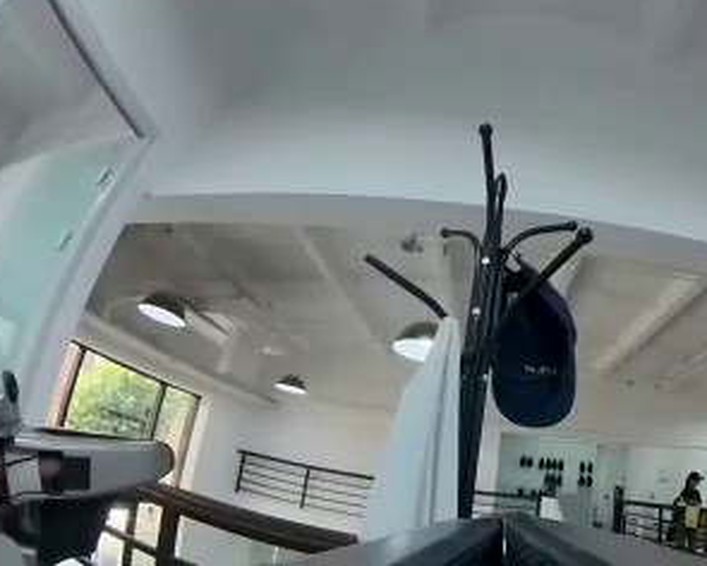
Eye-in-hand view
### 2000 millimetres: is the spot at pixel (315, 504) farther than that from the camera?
yes

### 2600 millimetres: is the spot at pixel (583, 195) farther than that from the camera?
no

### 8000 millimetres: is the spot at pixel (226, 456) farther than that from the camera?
no

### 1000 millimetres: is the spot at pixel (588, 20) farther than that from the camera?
yes

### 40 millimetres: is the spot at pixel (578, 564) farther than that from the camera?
yes

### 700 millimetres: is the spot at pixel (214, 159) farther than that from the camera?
yes

